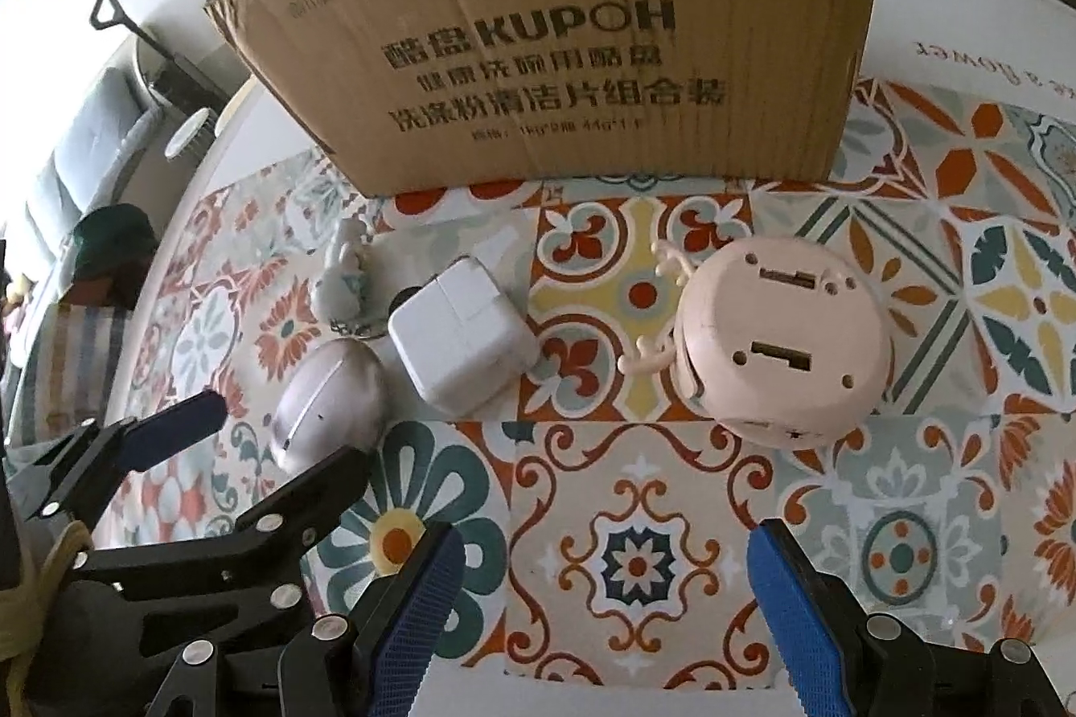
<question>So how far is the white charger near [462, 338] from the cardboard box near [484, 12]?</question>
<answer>4in</answer>
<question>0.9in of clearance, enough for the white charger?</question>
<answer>no</answer>
